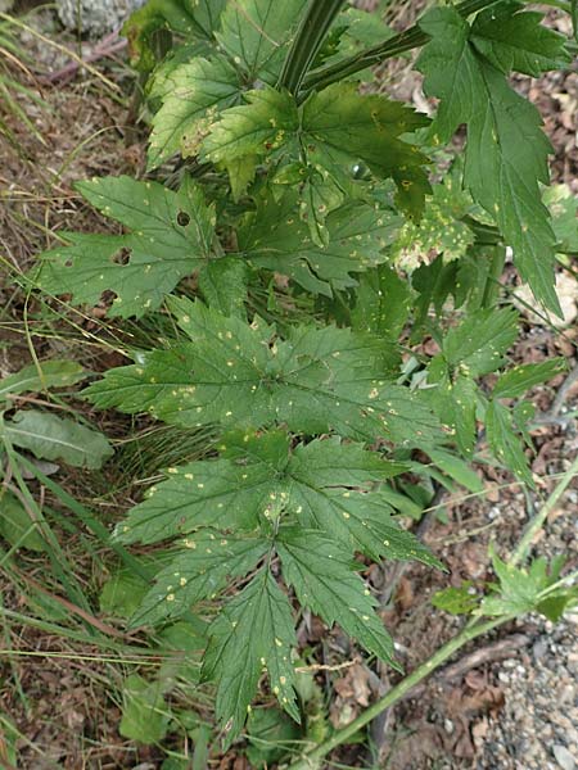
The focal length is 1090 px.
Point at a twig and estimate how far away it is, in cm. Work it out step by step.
Location: (455, 673)
Edge pixels: (371, 727), (525, 634)
Span in the image = √((525 - 371)² + (727 - 634)²) = 180 px
Actual span ≈ 14.7 cm
Distance = focal length × actual span / span in the image = 1090 × 14.7 / 180 = 89.0 cm
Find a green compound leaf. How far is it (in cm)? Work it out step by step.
Location: (270, 380)
Edge pixels: (85, 390), (421, 398)
Span in the image = √((421 - 85)² + (398 - 390)²) = 336 px
Actual span ≈ 20.0 cm
Distance = focal length × actual span / span in the image = 1090 × 20.0 / 336 = 64.9 cm
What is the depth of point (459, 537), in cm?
93.0
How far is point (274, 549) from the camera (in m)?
0.641
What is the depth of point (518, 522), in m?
0.937
